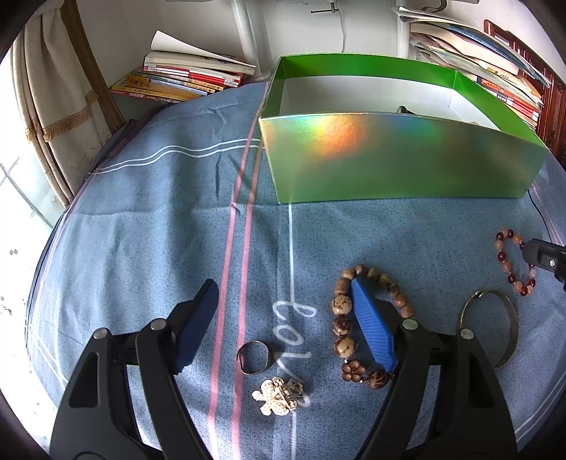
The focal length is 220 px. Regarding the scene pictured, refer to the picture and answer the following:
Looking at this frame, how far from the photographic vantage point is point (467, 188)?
132 millimetres

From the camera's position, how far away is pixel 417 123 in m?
0.097

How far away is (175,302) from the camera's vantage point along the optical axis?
0.129 meters

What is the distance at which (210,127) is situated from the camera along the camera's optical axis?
274 millimetres

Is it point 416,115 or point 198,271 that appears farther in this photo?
point 198,271

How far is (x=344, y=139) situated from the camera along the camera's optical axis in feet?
0.375

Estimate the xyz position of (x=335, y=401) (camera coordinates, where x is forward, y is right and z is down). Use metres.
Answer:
(0.084, 0.028, 0.092)

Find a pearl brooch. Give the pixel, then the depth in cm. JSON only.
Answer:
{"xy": [278, 395], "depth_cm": 8.2}

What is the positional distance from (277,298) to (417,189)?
12.8 cm

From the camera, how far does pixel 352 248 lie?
136 millimetres

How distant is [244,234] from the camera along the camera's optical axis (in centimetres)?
15.5

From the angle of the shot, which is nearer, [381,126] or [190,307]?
[190,307]

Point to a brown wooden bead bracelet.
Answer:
[342, 324]

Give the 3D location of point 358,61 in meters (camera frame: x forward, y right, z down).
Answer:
(0.215, 0.099, -0.215)

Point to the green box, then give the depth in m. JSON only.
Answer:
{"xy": [389, 156], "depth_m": 0.120}

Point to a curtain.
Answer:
[46,106]

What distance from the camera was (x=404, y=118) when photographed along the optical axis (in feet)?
0.316

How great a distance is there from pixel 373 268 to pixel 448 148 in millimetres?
95

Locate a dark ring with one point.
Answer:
(253,357)

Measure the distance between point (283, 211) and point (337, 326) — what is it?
91 mm

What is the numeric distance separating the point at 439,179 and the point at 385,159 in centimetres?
5.4

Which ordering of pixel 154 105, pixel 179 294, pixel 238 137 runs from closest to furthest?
pixel 179 294 < pixel 238 137 < pixel 154 105

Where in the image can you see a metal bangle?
[490, 327]
